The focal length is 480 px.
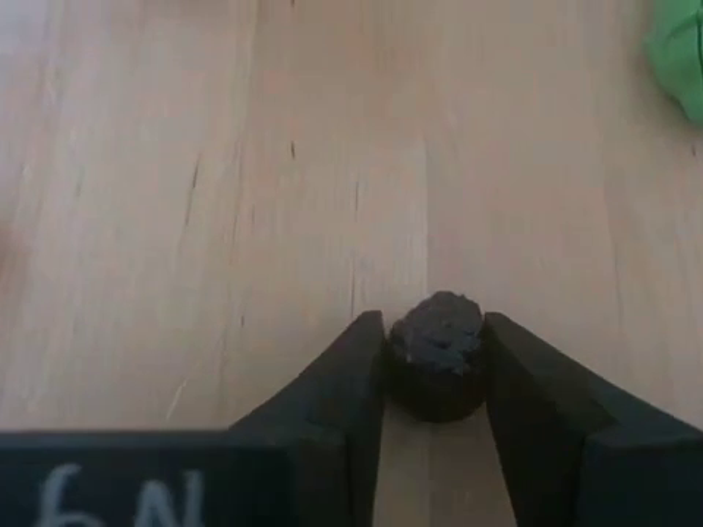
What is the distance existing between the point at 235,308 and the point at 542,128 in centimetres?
8.9

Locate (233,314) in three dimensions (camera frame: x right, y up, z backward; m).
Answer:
(-0.027, -0.012, -0.112)

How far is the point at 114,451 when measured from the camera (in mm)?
37

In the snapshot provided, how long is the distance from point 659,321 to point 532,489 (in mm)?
58

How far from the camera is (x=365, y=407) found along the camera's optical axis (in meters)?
0.069

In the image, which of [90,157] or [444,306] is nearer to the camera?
[444,306]

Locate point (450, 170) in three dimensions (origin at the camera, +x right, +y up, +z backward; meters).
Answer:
(0.025, 0.023, -0.118)

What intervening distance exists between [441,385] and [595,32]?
10.7 centimetres

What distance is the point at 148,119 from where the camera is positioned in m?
0.124

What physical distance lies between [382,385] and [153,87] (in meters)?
0.096

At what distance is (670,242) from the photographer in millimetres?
112

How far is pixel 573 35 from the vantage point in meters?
0.126

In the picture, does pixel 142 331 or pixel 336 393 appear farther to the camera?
pixel 142 331

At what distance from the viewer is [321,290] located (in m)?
0.112

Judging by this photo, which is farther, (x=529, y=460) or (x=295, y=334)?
(x=295, y=334)

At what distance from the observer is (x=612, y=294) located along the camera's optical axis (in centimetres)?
10.9

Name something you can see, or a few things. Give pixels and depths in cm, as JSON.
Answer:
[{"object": "dark berry", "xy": [435, 352], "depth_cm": 9.4}]

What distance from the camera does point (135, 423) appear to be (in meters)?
0.107
